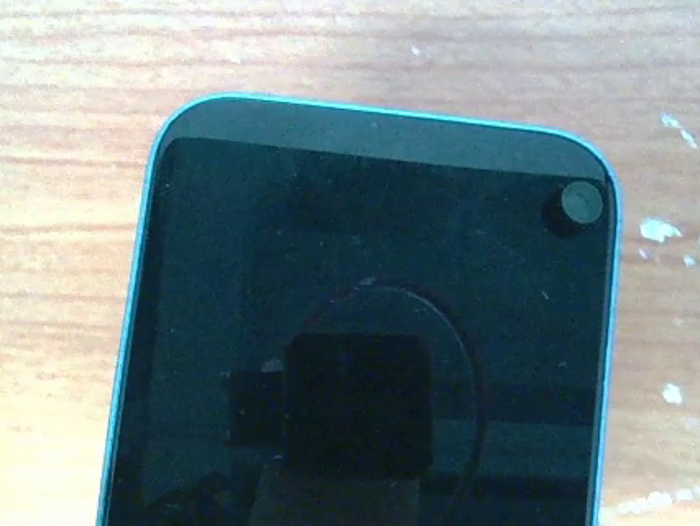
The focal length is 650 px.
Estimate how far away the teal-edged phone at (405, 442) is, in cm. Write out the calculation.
True size: about 7.0 cm
Opposite edges: (112, 415), (601, 461)
Size in the image = sqrt((601 - 112)^2 + (461 - 415)^2) = 491 px
Depth = focal length * true size / size in the image = 650 * 7.0 / 491 = 9.3 cm
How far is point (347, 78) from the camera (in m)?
0.166
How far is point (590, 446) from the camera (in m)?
0.091
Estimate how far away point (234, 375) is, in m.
0.092
